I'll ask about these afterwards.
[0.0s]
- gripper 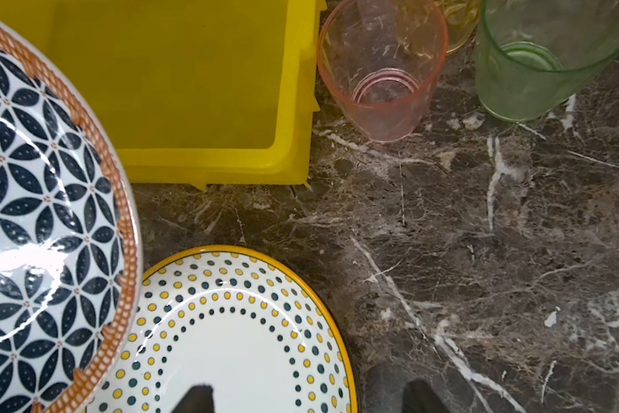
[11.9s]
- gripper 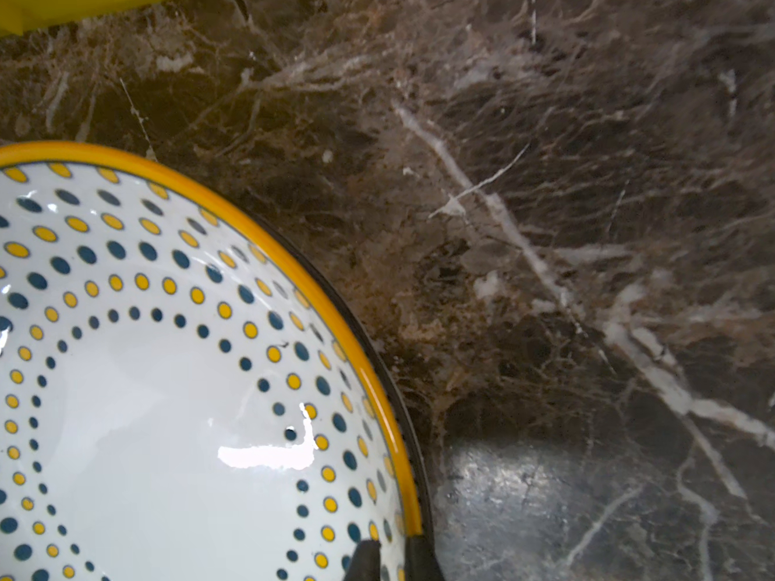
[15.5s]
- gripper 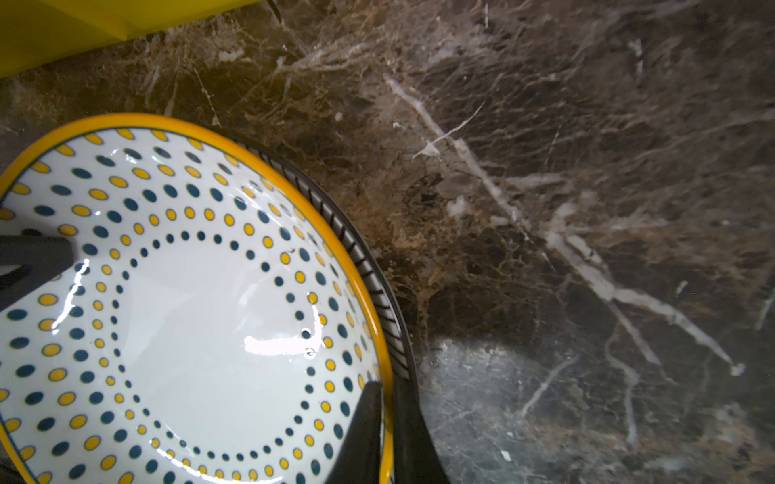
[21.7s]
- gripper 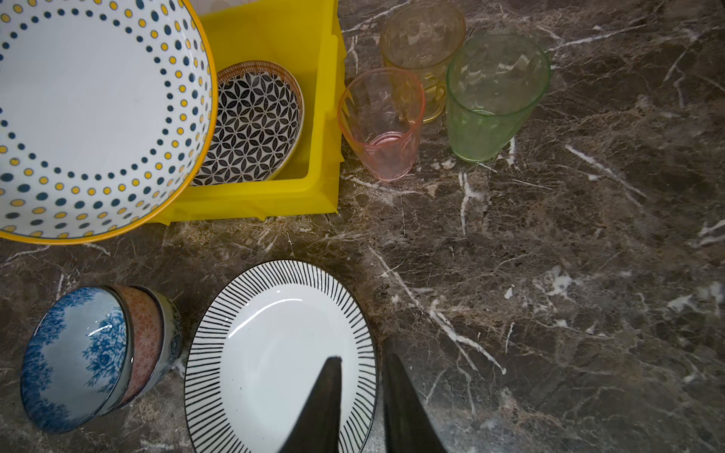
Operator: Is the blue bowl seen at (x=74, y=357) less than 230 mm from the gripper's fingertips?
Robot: no
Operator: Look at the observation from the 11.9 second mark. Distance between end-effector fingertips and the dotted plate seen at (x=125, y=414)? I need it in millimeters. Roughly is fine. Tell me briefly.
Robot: The separation between the fingertips and the dotted plate seen at (x=125, y=414) measures 112 mm.
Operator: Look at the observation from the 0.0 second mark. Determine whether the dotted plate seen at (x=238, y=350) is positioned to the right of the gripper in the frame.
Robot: no
